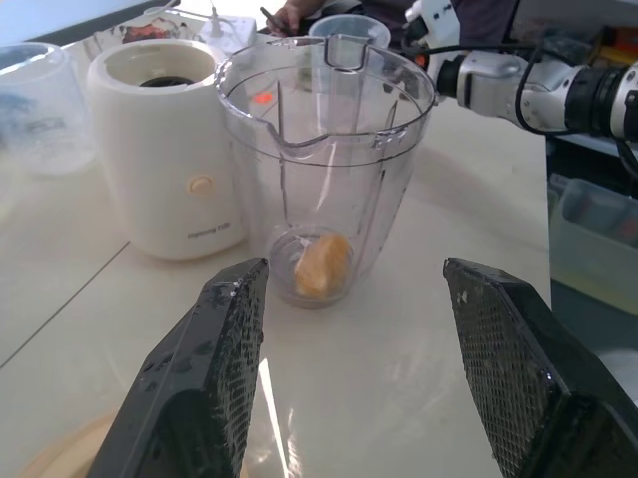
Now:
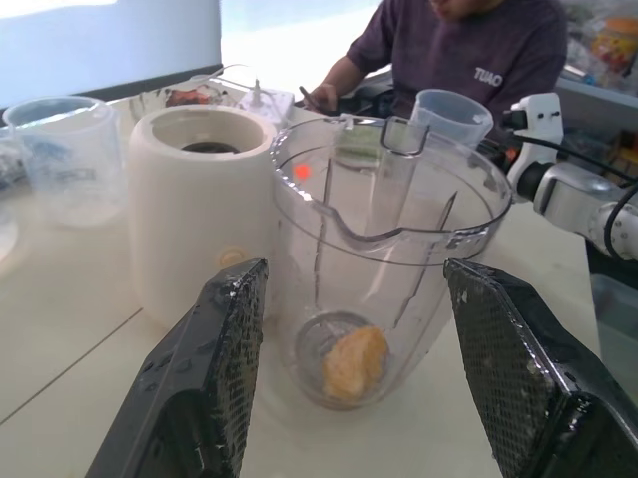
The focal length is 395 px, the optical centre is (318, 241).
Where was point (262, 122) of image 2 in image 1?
[213, 52]
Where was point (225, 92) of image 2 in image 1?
[183, 24]
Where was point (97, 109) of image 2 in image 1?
[52, 54]
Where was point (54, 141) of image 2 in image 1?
[14, 92]
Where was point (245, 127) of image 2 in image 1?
[197, 58]
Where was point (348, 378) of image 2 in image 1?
[316, 279]
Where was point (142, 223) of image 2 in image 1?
[113, 161]
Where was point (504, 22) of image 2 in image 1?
out of view
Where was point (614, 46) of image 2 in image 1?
out of view
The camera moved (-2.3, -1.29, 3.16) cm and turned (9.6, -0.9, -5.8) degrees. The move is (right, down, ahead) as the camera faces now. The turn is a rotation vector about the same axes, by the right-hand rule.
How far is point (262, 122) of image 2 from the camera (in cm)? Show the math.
Same point in image 1: (213, 52)
Lens distortion: small
Corrected for the turn = (213, 52) rotated by (-9.6, 0.9, 5.8) degrees = (241, 120)
Shift in x = 241 - 262 = -21 px
Pixels from centre = 241 - 318 = -77 px
Depth = (focal length * move right - pixels from centre * move ahead) / shift = (395 * (-2.3) - (-77) * 3.16) / (-21) = (-908.5 - (-243.32)) / (-21) = -665.18 / (-21) = 31.7 cm
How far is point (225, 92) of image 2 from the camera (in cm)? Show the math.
Same point in image 1: (183, 24)
Lens distortion: small
Corrected for the turn = (183, 24) rotated by (-9.6, 0.9, 5.8) degrees = (217, 93)
Shift in x = 217 - 225 = -8 px, too small to triangulate
Estimated depth ≈ 72.9 cm
